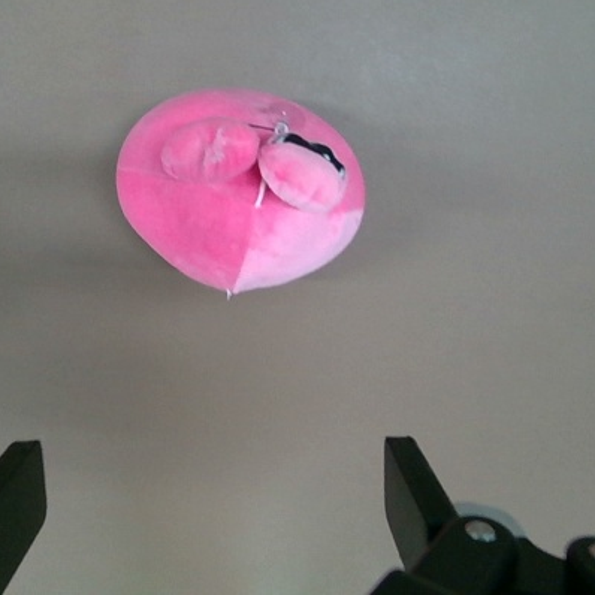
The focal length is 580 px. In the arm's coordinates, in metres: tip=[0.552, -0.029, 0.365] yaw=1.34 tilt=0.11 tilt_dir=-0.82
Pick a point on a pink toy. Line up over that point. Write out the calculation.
Pink toy: at (241, 187)
Going straight down, the gripper lands at: (254, 258)
Gap right in the image ≈ -0.006 m
Gap up in the image ≈ 0.049 m
Image right, in the arm's axes = (cos(yaw), sin(yaw)) = (cos(1.34), sin(1.34)) = (0.229, 0.973)
Image up, in the arm's axes = (-sin(yaw), cos(yaw)) = (-0.973, 0.229)
Move = gap right × image right + gap up × image up = -0.006 × (0.229, 0.973) + 0.049 × (-0.973, 0.229) = (-0.049, 0.005) m
Target = tip + move = (0.552, -0.029) + (-0.049, 0.005) = (0.503, -0.024) m
Length of the move = √((-0.049)² + 0.005²) = 0.049 m
Lined up to begin with (within 0.02 m)? 0.049 ≥ 0.02, so no
